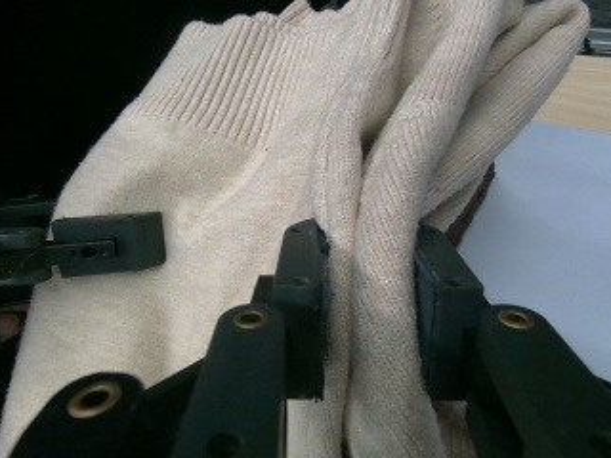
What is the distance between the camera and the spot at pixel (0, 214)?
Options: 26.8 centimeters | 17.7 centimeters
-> 17.7 centimeters
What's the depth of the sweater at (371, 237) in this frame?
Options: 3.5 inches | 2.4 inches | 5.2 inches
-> 3.5 inches
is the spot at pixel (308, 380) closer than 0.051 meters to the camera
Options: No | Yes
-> No
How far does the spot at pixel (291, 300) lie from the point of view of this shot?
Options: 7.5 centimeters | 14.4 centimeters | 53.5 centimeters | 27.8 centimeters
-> 7.5 centimeters
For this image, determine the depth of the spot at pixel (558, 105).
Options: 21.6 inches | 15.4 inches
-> 15.4 inches
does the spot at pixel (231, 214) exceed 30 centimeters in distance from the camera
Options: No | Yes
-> No
